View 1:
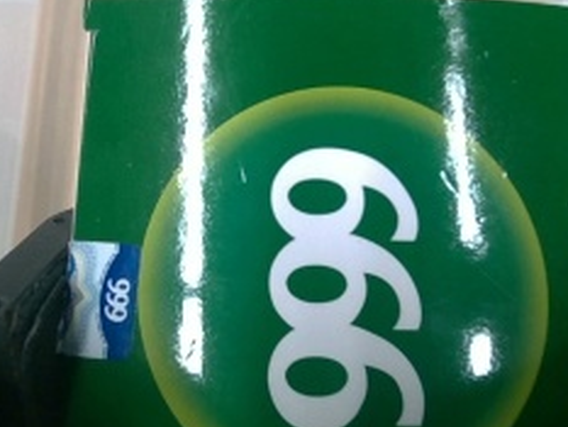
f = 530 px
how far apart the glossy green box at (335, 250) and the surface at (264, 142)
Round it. 2 centimetres
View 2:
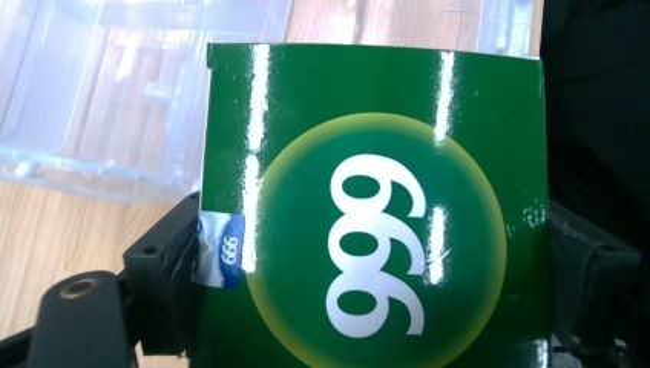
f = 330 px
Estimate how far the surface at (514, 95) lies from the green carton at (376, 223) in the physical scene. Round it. 4 centimetres
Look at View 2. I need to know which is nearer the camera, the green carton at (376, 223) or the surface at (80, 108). the green carton at (376, 223)
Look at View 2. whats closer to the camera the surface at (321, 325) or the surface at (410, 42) the surface at (321, 325)
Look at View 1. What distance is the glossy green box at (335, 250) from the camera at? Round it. 7 centimetres
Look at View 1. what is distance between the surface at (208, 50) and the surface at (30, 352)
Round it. 5 centimetres
